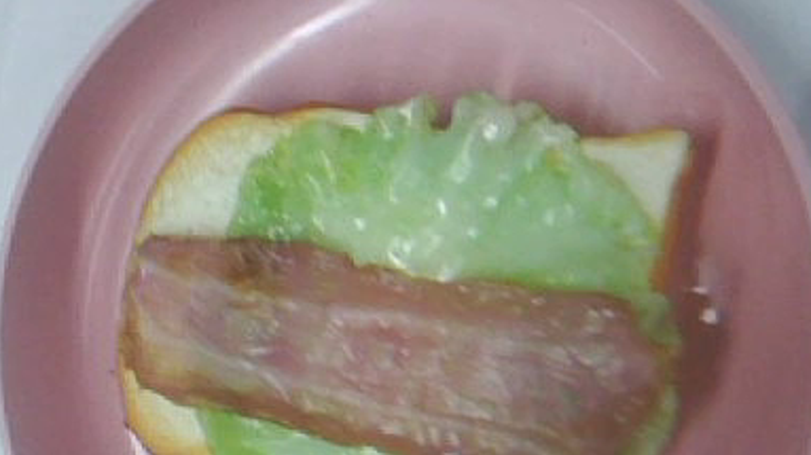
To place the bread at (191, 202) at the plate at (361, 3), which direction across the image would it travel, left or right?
right
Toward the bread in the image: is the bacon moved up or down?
up
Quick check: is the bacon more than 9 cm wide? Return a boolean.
False
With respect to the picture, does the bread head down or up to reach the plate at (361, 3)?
up
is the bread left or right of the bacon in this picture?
left
